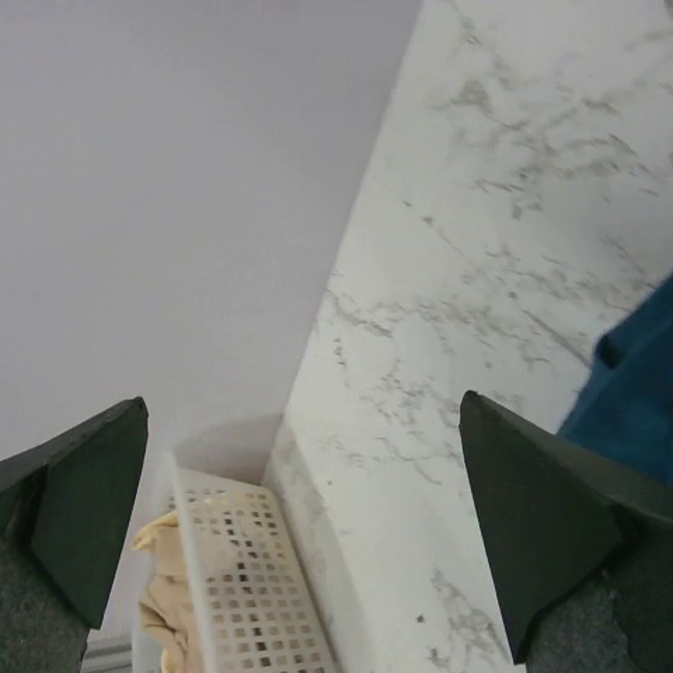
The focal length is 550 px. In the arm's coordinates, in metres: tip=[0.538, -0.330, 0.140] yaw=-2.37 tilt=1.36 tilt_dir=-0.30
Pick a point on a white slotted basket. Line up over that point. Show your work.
White slotted basket: at (258, 623)
Spot straight below the gripper: (587, 408)
Error right in the image ~ -0.254 m
Error up in the image ~ -0.145 m
Image right, in the arm's axes = (cos(yaw), sin(yaw)) = (cos(-2.37), sin(-2.37)) = (-0.717, -0.697)
Image up, in the arm's axes = (-sin(yaw), cos(yaw)) = (0.697, -0.717)
Move = error right * image right + error up * image up = -0.254 * (-0.717, -0.697) + (-0.145) * (0.697, -0.717) = (0.081, 0.281) m
Goal = tip + move = (0.538, -0.330) + (0.081, 0.281) = (0.619, -0.049) m
Length of the move = sqrt(0.081**2 + 0.281**2) = 0.292 m
Already lined up (within 0.02 m)? 0.292 >= 0.02, so no
